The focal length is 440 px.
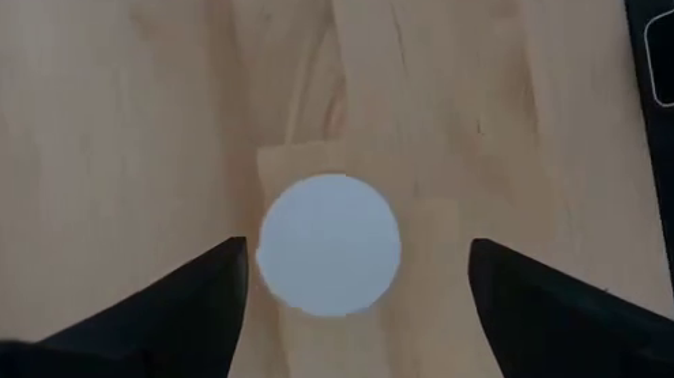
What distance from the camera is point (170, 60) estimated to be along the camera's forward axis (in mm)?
197

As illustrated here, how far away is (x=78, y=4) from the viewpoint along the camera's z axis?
0.193m

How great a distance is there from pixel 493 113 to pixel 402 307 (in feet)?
0.340

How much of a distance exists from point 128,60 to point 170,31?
2.3 cm

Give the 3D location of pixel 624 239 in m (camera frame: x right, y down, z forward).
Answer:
(0.144, 0.026, 0.223)

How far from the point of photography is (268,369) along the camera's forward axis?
19.9 cm

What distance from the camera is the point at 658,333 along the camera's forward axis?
0.063m

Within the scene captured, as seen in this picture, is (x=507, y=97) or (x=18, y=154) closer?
(x=18, y=154)

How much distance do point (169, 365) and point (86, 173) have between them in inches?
6.24

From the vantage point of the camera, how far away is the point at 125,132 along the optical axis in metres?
0.194

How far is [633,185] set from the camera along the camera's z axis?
22.4 cm

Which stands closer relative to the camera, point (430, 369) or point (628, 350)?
point (628, 350)

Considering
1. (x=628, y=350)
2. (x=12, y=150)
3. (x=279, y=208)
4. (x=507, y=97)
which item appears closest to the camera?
(x=628, y=350)

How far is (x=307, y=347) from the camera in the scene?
20.2 centimetres

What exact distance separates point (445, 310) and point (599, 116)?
0.409 ft

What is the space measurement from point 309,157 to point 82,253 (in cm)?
10.9

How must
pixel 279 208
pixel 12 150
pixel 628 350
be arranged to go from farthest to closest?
pixel 12 150 → pixel 279 208 → pixel 628 350

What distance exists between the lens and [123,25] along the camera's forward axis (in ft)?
0.639

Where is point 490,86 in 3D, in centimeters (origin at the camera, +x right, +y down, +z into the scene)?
(7.5, -5.0, 21.6)

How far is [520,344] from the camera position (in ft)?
0.282

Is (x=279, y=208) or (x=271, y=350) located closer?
(x=279, y=208)

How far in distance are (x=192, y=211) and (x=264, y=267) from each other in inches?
3.02

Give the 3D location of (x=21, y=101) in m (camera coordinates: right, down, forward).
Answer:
(-0.139, -0.039, 0.189)
